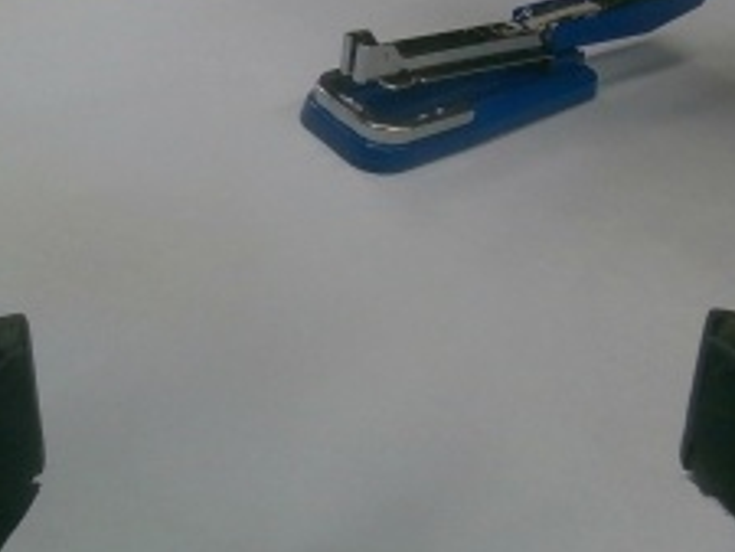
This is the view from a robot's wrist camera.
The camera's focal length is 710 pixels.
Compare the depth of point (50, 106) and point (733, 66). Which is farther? point (733, 66)
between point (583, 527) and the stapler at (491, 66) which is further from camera stapler at (491, 66)
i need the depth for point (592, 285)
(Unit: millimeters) 235
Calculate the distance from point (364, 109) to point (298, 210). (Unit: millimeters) 50
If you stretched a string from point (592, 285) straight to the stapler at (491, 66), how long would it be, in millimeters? 110
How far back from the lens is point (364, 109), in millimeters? 269
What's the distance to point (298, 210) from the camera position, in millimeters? 247
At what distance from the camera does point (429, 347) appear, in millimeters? 205
